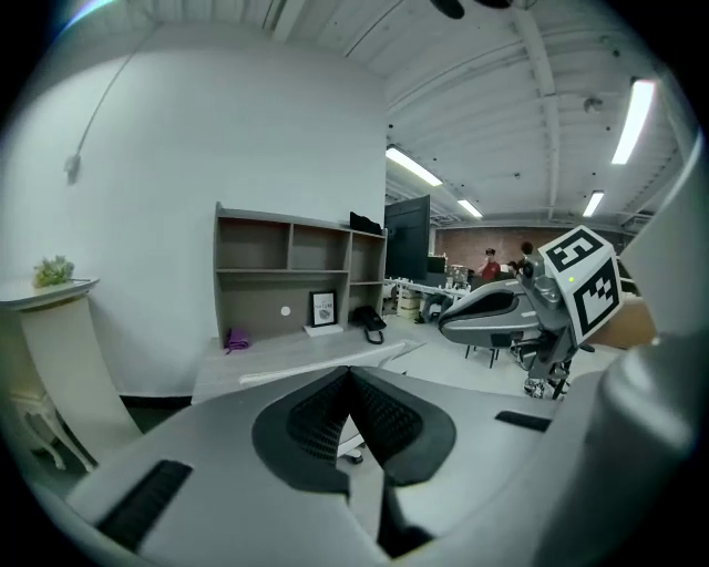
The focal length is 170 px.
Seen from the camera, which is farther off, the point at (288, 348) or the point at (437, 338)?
point at (437, 338)

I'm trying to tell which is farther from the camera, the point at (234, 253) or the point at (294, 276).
point at (294, 276)

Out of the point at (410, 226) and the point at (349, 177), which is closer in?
point at (349, 177)

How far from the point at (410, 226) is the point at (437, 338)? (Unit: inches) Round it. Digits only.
77

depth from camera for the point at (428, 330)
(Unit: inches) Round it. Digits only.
109

